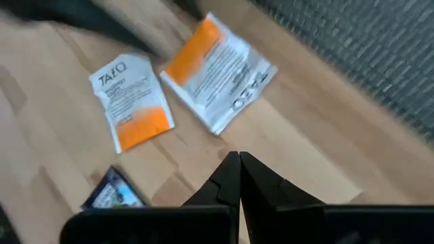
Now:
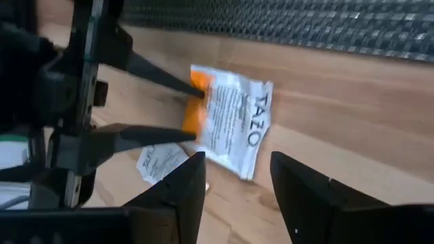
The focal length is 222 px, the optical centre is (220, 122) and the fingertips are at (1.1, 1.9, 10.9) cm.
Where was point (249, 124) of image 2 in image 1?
[241, 91]
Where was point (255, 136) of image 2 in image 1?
[239, 102]
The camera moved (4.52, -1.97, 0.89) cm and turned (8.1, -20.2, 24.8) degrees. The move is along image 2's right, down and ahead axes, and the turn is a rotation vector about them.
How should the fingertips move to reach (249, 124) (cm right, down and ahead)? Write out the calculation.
Same point in image 1: (241, 91)
Lens distortion: small
Corrected for the turn = (241, 91) rotated by (-8.1, 20.2, -24.8) degrees = (313, 96)
Shift in x = 313 − 249 = 64 px
Pixels from centre = 313 − 220 = 93 px
Depth = (focal length × move right − pixels from centre × move ahead) / shift = (222 × 4.52 − 93 × 0.89) / 64 = (1003.44 − 82.77) / 64 = 920.67 / 64 = 14.4 cm
Right of the camera = (x − centre x) × depth / focal length = (249 − 220) × 14.4 / 222 = 1.9 cm
Down from the camera = (y − centre y) × depth / focal length = (124 − 122) × 14.4 / 222 = 0.1 cm
From the fingertips = (right, down, depth) − fingertips = (1.9, 0.1, 14.4) − (1.1, 1.9, 10.9) = (0.8, -1.8, 3.5) cm
Between the fingers? no
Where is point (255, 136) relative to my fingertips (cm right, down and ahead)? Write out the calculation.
Same point in image 1: (239, 102)
Lens distortion: small
Corrected for the turn = (239, 102) rotated by (-8.1, 20.2, -24.8) degrees = (317, 108)
Shift in x = 317 − 255 = 62 px
Pixels from centre = 317 − 220 = 97 px
Depth = (focal length × move right − pixels from centre × move ahead) / shift = (222 × 4.52 − 97 × 0.89) / 62 = (1003.44 − 86.33) / 62 = 917.11 / 62 = 14.8 cm
Right of the camera = (x − centre x) × depth / focal length = (255 − 220) × 14.8 / 222 = 2.3 cm
Down from the camera = (y − centre y) × depth / focal length = (136 − 122) × 14.8 / 222 = 0.9 cm
From the fingertips = (right, down, depth) − fingertips = (2.3, 0.9, 14.8) − (1.1, 1.9, 10.9) = (1.2, -1.0, 3.9) cm
Between the fingers? no
